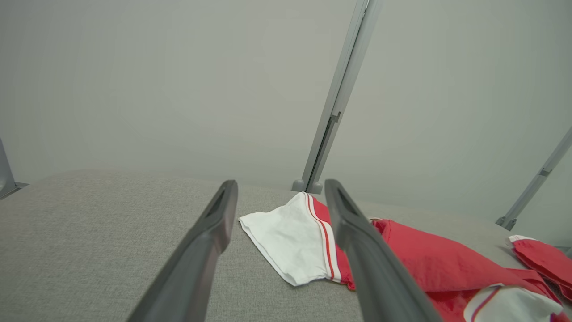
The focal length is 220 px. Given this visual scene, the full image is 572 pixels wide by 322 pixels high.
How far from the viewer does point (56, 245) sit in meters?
0.224

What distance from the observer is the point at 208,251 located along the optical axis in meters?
0.071

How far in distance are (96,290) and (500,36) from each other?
3.592 feet

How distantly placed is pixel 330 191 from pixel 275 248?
0.206m

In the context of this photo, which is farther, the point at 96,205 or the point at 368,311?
the point at 96,205

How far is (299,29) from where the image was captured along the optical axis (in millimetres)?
577

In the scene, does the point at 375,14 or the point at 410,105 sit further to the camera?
the point at 410,105

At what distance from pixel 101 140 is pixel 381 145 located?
2.940 feet

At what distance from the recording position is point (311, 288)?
245 millimetres

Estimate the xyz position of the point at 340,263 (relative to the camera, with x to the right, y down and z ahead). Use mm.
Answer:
(65, 109, 263)

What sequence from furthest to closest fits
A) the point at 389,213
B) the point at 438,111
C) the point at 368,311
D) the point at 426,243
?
the point at 438,111
the point at 389,213
the point at 426,243
the point at 368,311

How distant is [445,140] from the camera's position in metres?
0.789

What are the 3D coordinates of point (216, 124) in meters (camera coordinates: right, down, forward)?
(-0.212, -0.144, 0.664)

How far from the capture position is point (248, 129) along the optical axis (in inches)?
26.91

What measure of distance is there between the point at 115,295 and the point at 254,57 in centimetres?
58.9

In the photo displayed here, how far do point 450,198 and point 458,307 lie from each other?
83.3 centimetres

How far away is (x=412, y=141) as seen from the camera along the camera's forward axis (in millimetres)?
774

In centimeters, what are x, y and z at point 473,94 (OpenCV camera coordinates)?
(63.5, -26.5, 72.0)

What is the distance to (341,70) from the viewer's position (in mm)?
645

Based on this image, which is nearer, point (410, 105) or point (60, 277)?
point (60, 277)

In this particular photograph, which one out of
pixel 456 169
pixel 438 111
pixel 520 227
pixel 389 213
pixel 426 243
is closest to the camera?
pixel 426 243

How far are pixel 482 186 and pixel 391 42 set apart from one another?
74.0cm

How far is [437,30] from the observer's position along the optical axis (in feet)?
2.029
